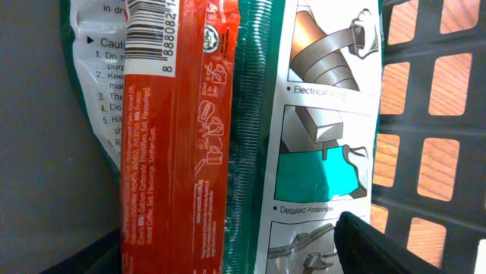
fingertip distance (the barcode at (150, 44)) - 7.0 centimeters
